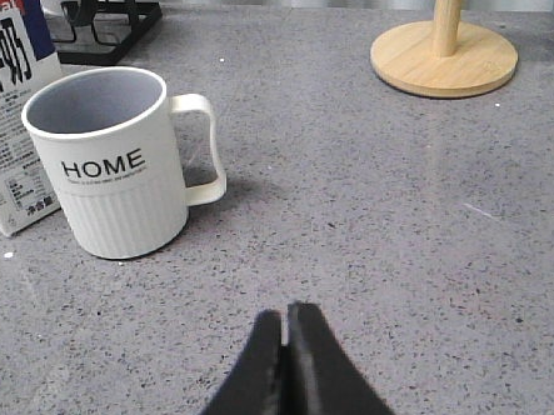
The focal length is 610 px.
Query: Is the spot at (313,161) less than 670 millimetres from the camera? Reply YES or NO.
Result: YES
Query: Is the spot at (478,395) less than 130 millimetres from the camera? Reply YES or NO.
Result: NO
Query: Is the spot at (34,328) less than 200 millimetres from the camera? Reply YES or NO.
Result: NO
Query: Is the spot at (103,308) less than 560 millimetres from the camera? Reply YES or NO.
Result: YES
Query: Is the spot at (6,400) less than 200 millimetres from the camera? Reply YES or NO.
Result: NO
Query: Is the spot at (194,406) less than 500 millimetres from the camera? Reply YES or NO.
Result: YES
